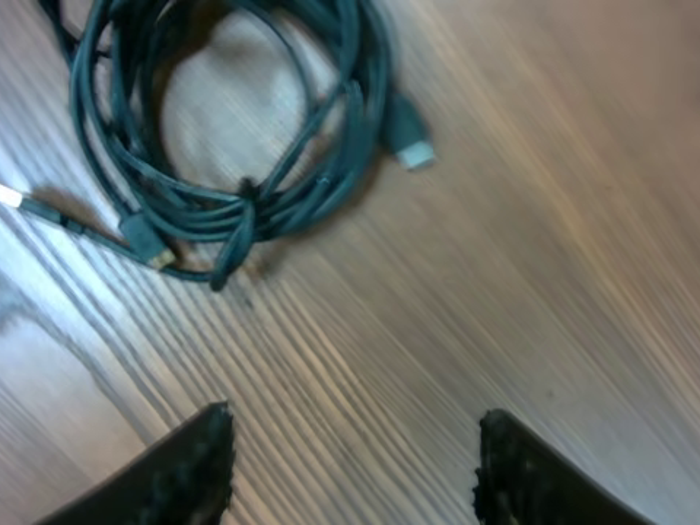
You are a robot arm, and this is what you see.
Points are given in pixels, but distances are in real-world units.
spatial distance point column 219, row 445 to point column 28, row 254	21.3 centimetres
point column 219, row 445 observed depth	8.5 centimetres
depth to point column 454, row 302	23.4 centimetres
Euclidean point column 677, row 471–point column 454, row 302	15.0 centimetres
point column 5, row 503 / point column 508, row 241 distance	30.3 centimetres
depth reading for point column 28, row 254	24.3 centimetres
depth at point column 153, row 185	22.8 centimetres
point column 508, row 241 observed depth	22.9 centimetres
